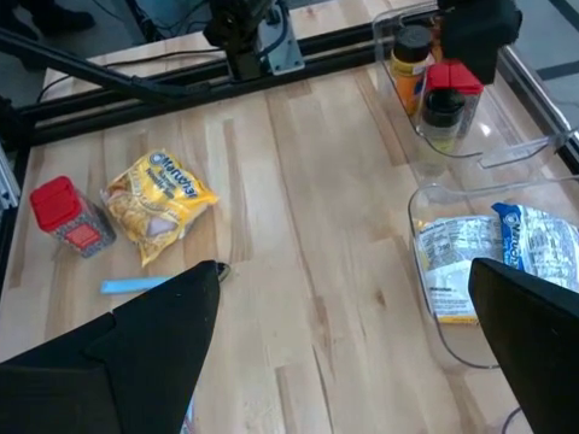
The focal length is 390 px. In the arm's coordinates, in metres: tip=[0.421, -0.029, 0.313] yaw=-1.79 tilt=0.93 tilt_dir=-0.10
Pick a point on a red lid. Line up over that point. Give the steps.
Red lid: pixel (56, 203)
Where the gripper would land: (379, 409)
Error right in the image ≈ -0.340 m
Error up in the image ≈ 0.203 m
Image right, in the arm's axes = (cos(yaw), sin(yaw)) = (cos(-1.79), sin(-1.79)) = (-0.217, -0.976)
Image up, in the arm's axes = (-sin(yaw), cos(yaw)) = (0.976, -0.217)
Move = error right × image right + error up × image up = -0.340 × (-0.217, -0.976) + 0.203 × (0.976, -0.217) = (0.272, 0.288) m
Goal = tip + move = (0.421, -0.029) + (0.272, 0.288) = (0.693, 0.259) m
Distance to move = √(0.272² + 0.288²) = 0.396 m
Lined up before the move (within 0.02 m)? 0.396 ≥ 0.02, so no
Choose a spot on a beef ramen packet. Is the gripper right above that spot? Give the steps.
Beef ramen packet: pixel (157, 198)
Where the gripper would land: (379, 409)
Error right in the image ≈ -0.248 m
Error up in the image ≈ 0.230 m
Image right, in the arm's axes = (cos(yaw), sin(yaw)) = (cos(-1.79), sin(-1.79)) = (-0.217, -0.976)
Image up, in the arm's axes = (-sin(yaw), cos(yaw)) = (0.976, -0.217)
Move = error right × image right + error up × image up = -0.248 × (-0.217, -0.976) + 0.230 × (0.976, -0.217) = (0.278, 0.192) m
Goal = tip + move = (0.421, -0.029) + (0.278, 0.192) = (0.699, 0.163) m
Distance to move = √(0.278² + 0.192²) = 0.338 m
Lined up (within 0.02 m)? 0.338 ≥ 0.02, so no
